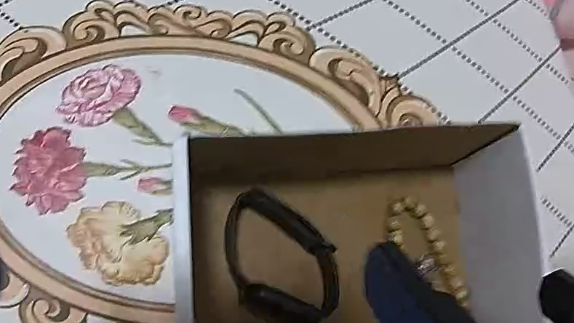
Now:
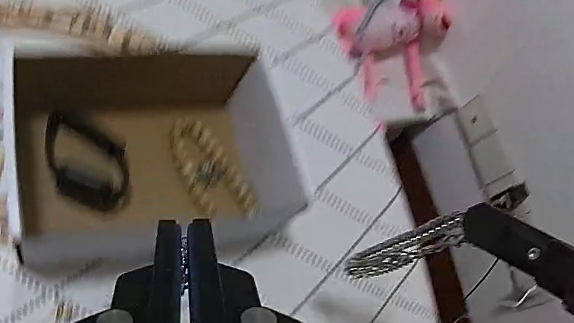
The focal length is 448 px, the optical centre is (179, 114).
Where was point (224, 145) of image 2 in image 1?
[443, 224]
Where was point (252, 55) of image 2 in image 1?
[508, 129]
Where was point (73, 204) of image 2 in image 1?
[255, 315]
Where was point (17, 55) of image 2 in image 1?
[192, 142]
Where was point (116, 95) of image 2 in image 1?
[325, 169]
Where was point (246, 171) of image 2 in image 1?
[466, 264]
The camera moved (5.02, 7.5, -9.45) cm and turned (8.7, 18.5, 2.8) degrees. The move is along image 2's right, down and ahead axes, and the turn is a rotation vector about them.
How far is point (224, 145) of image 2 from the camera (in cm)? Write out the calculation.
Match in image 1: (443, 224)
Lens distortion: too large to triangulate
Depth by eye ≈ 35.1 cm
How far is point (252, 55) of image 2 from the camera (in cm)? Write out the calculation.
Match in image 1: (508, 129)
Lens distortion: too large to triangulate
Depth by eye ≈ 32.1 cm
